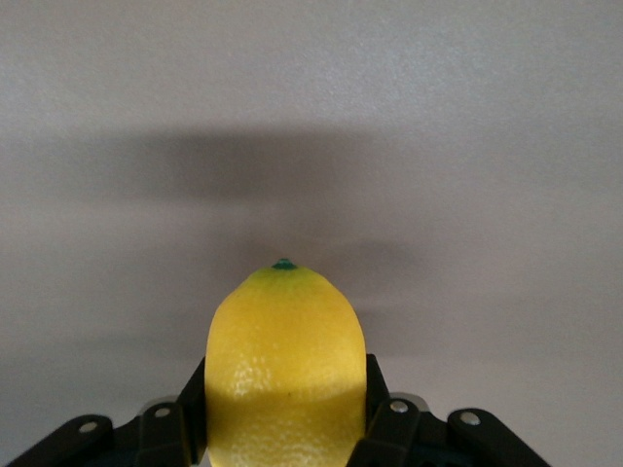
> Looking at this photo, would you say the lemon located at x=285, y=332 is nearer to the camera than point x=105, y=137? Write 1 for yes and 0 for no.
1
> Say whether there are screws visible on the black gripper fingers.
Yes, there are.
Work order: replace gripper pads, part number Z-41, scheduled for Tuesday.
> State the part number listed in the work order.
Z-41
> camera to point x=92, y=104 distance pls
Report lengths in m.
0.154 m
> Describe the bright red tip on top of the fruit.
The tip on top of the fruit is green, not red.
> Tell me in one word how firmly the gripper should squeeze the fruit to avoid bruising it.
Gently
